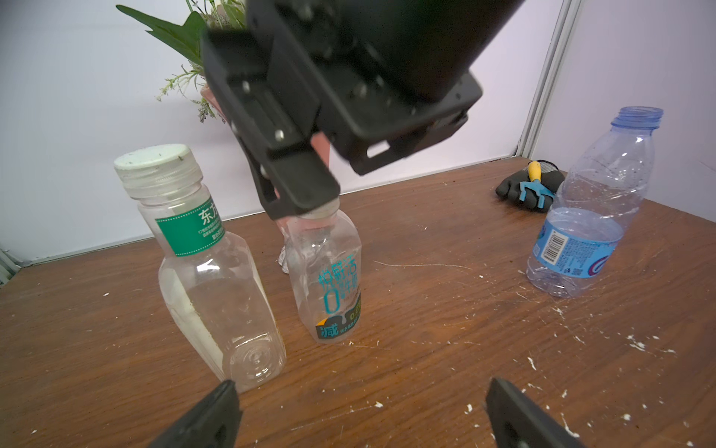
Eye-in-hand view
Prompt: How far do I shift left or right to line up with the dark-labelled bottle seen at column 330, row 279 in m? Count left as positive.
Response: +0.026

Prompt: Am I, at my fingertips, closer than 0.46 m to the blue-labelled bottle seen at column 580, row 232?
Response: yep

Prompt: How much approach distance remains between the fingertips and the dark-labelled bottle seen at column 330, row 279 in m?
Response: 0.132

